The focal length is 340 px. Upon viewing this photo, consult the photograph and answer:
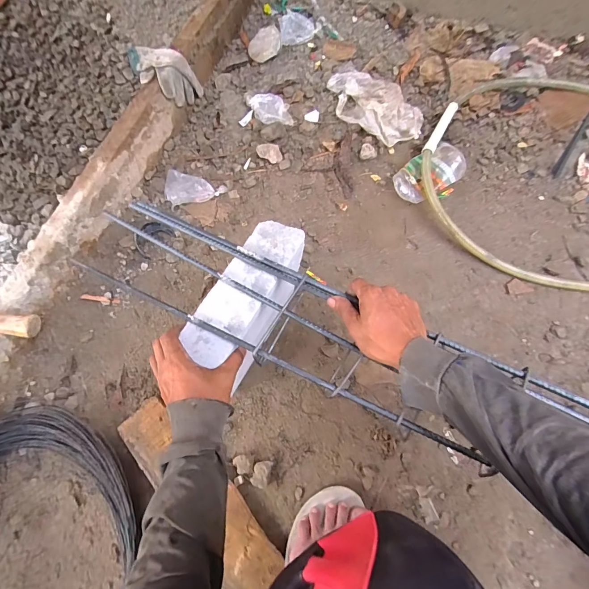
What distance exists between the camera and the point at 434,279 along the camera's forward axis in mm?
731

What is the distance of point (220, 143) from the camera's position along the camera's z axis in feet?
2.839

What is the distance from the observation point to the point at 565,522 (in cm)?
26.7

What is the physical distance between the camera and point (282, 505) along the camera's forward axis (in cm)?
57.5

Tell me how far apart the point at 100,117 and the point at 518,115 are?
103.9 centimetres

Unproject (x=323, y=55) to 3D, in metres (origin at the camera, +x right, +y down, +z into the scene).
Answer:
(0.084, -0.683, 0.977)

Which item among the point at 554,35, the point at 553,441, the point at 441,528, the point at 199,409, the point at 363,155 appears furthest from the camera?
the point at 554,35

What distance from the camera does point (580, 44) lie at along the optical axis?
3.216 ft

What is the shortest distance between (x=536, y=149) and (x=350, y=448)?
2.804 feet

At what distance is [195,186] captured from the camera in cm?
79.0

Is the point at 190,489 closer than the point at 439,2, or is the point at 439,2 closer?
the point at 190,489

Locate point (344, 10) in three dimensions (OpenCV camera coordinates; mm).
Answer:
(153, -866, 1042)

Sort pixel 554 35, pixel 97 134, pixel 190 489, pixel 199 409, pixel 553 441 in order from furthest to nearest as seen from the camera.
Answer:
pixel 554 35 > pixel 97 134 > pixel 199 409 > pixel 190 489 > pixel 553 441

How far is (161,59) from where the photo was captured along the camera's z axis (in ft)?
2.634

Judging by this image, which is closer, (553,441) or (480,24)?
(553,441)

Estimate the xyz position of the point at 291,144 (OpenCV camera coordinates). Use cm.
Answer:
(-0.9, -38.3, 87.2)

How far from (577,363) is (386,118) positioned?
701 millimetres

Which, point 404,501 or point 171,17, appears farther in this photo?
point 171,17

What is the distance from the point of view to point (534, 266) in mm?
743

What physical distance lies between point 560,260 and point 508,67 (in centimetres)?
59.2

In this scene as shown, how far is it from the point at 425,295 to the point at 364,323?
0.358 meters

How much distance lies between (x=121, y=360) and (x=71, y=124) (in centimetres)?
54.2

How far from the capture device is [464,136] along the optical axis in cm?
87.7
